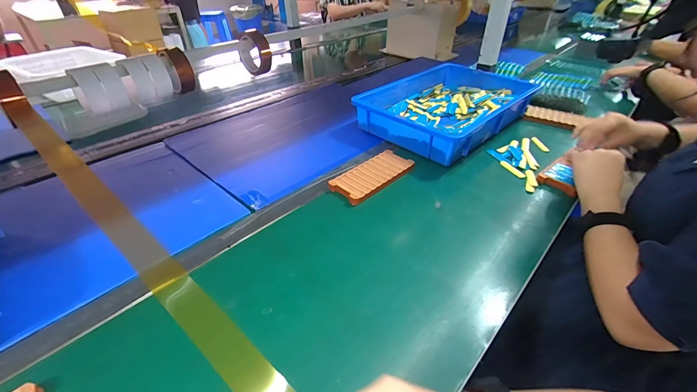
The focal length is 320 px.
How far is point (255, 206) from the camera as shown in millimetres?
554

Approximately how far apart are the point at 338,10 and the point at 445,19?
4.002 ft

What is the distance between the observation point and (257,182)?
2.026 ft

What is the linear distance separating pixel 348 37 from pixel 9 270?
8.292 ft

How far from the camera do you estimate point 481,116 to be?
2.703 feet

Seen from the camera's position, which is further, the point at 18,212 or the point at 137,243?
the point at 18,212

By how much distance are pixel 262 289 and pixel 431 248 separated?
0.836ft

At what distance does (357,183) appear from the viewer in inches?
23.22

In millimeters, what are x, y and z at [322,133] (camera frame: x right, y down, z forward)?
(-66, -157, 798)

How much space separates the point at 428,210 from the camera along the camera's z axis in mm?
553

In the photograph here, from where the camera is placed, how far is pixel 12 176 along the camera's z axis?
0.635 meters

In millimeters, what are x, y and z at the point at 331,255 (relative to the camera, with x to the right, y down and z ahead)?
(-26, 90, 476)

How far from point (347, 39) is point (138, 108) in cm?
184.8

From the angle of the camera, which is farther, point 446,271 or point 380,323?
point 446,271

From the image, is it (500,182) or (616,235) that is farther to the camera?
(500,182)

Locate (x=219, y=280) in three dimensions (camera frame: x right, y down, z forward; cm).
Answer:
(-17.6, 11.5, 42.9)

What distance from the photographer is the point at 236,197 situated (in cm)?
57.3

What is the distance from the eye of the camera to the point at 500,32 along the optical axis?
0.853 m

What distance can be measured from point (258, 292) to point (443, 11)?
137.3 cm

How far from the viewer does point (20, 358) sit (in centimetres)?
34.7

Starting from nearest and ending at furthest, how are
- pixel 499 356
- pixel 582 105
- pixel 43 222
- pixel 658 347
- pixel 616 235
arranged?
1. pixel 658 347
2. pixel 616 235
3. pixel 43 222
4. pixel 499 356
5. pixel 582 105

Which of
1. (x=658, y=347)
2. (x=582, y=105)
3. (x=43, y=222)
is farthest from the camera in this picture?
(x=582, y=105)

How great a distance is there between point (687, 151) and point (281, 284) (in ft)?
2.245
